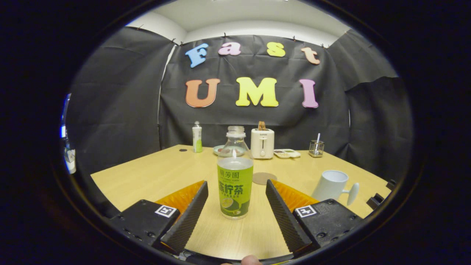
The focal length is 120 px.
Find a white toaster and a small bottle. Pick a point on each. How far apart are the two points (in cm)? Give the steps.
White toaster: pixel (262, 143), depth: about 59.5 cm
Small bottle: pixel (197, 136), depth: about 68.7 cm
Offset in the image plane: about 36.8 cm
Depth offset = 68.7 - 59.5 = 9.2 cm
Straight-line distance = sqrt(offset in the image plane^2 + depth offset^2) = sqrt(36.8^2 + 9.2^2) = 37.9 cm
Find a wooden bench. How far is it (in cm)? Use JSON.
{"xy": [147, 176], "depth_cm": 30.5}
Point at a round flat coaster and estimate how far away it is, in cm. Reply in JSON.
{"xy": [264, 178], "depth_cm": 38.5}
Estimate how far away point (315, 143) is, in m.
0.594
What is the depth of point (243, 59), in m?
0.855
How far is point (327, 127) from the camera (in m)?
0.809
